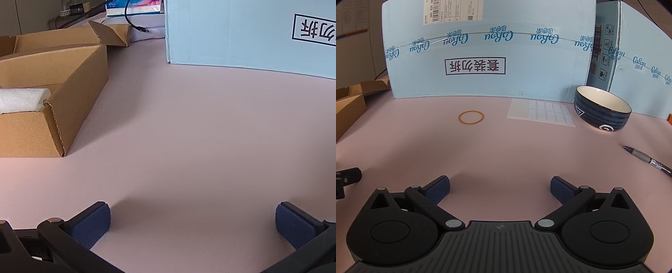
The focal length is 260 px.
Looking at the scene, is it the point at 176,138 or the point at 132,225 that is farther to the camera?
the point at 176,138

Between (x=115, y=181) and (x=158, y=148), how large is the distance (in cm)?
4.6

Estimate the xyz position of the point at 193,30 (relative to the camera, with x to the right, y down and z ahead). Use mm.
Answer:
(32, -144, 327)

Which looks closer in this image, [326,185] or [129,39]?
[326,185]

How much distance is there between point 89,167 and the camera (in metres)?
0.194

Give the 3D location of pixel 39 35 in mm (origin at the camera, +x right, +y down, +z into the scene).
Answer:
(-266, -205, 449)

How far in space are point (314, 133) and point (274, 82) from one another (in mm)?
109

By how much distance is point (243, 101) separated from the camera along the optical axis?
26.5 cm

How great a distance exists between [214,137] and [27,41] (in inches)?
18.44

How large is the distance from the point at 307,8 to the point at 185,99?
20.6 cm

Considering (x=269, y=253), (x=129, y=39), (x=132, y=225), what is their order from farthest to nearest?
(x=129, y=39) > (x=132, y=225) > (x=269, y=253)

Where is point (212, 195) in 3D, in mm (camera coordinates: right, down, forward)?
(29, 39, 166)

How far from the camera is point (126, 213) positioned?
0.518 feet

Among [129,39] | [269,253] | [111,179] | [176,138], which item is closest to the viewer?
[269,253]

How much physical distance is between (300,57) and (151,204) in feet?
0.951

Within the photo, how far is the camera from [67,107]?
8.26 inches

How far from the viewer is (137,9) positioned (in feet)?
1.670

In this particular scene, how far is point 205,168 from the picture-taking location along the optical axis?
0.187 m

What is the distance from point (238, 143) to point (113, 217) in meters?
0.117

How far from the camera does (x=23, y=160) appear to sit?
8.06 inches

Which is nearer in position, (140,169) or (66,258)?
(66,258)

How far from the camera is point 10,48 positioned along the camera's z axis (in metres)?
0.457

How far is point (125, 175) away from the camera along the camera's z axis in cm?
18.6
